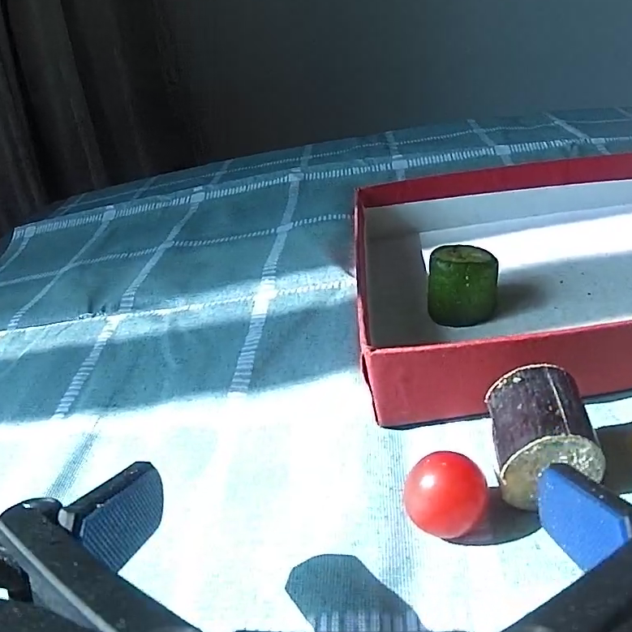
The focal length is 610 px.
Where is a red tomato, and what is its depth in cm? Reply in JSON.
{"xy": [444, 493], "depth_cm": 16.5}
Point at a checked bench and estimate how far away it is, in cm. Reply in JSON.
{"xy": [45, 374], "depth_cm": 29.5}
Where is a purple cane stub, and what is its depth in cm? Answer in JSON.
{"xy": [543, 444], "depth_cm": 16.3}
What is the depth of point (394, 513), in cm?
18.6
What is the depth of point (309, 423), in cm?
23.2
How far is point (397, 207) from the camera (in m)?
0.37
